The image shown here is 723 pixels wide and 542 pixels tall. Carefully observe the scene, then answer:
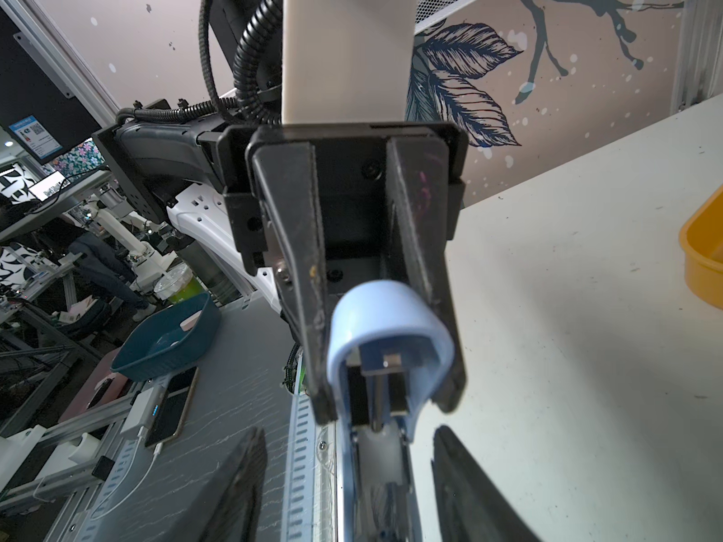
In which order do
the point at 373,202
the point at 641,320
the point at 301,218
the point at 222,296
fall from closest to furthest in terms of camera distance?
the point at 301,218 < the point at 373,202 < the point at 641,320 < the point at 222,296

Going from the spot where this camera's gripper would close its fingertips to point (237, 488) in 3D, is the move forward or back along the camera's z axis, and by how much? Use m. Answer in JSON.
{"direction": "back", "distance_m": 0.024}

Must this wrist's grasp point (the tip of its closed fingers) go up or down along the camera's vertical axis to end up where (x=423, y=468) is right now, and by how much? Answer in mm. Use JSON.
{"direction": "down", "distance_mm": 151}

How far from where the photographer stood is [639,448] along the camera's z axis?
0.28 m

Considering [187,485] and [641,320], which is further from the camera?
[187,485]

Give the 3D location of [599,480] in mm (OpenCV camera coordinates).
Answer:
(205, 170, 275)

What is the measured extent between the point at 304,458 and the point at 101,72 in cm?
69.3

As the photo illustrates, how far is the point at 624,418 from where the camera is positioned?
299 mm

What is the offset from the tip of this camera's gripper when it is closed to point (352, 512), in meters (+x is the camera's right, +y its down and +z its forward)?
(0.002, 0.022, 0.001)

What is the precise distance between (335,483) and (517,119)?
68.5 cm

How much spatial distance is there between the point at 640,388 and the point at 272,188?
0.39 metres

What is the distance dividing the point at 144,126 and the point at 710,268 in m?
0.57

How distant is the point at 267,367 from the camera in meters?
0.54

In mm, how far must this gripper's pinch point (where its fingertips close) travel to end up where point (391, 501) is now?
22

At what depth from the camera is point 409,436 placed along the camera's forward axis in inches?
3.75

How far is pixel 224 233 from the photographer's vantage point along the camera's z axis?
1.273ft

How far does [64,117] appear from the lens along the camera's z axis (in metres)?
0.60

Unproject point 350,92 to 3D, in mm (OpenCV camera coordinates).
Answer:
(-4, -64, 115)

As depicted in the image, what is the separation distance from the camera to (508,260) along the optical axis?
0.49 m

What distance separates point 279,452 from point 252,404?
106mm

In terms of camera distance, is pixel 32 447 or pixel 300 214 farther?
pixel 32 447

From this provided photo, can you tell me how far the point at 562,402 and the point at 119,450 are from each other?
2.350 feet

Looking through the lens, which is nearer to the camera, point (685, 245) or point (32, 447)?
point (685, 245)

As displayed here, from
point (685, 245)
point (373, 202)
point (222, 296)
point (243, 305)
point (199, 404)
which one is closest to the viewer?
point (373, 202)

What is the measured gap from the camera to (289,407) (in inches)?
18.28

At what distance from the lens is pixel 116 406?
0.62 metres

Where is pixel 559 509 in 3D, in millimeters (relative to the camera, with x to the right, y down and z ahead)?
(170, 192, 273)
